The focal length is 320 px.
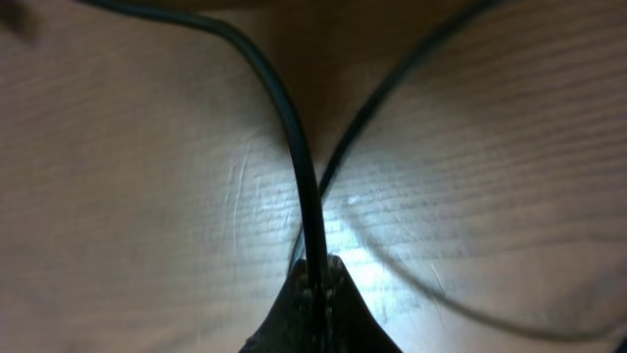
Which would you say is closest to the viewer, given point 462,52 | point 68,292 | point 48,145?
point 462,52

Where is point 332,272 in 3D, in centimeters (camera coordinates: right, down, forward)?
(0.6, 2.6, 8.4)

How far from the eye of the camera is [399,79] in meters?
0.114

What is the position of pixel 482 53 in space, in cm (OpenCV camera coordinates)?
(5.9, -4.2, 10.9)

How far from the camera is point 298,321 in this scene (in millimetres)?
63

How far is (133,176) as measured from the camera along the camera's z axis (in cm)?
13.5

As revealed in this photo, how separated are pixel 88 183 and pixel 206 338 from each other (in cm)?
9.5

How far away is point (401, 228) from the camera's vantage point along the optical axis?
13.4 centimetres

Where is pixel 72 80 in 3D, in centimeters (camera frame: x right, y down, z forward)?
(-9.3, -3.7, 12.3)

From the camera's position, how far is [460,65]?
0.362ft

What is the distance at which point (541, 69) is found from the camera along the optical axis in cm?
10.9

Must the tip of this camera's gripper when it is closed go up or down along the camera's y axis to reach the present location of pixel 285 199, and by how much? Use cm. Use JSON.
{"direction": "up", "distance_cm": 2.5}

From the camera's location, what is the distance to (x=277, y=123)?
12.2cm

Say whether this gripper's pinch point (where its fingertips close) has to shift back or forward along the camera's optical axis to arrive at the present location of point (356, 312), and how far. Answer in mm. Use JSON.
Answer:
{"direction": "back", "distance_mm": 29}

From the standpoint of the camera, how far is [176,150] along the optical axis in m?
0.129

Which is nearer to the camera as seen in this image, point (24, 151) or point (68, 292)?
point (24, 151)

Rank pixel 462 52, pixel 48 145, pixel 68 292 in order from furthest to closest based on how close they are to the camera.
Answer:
pixel 68 292 → pixel 48 145 → pixel 462 52

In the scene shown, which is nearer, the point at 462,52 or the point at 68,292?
the point at 462,52

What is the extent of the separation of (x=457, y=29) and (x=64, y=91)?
14.9 cm

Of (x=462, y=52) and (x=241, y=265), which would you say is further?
(x=241, y=265)

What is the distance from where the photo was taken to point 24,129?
13.1cm

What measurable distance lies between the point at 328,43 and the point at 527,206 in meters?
0.100

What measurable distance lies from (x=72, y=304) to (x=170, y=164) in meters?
0.102

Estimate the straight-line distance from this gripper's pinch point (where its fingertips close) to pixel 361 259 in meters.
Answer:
0.051

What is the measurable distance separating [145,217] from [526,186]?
6.29 inches

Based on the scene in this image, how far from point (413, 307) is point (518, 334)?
51 mm

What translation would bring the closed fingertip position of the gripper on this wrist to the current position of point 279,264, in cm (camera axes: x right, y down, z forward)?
(-1.4, 0.6, 4.9)
